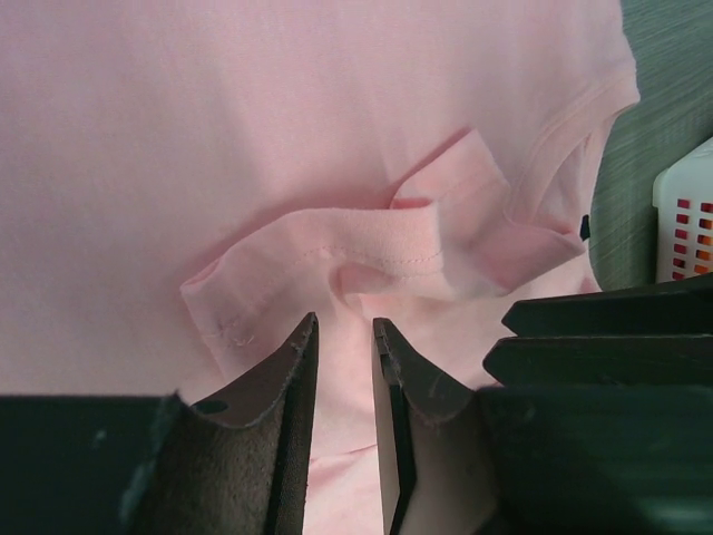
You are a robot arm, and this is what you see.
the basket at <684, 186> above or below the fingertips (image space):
above
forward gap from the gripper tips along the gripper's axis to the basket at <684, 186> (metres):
0.12
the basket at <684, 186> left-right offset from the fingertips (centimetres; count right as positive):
20
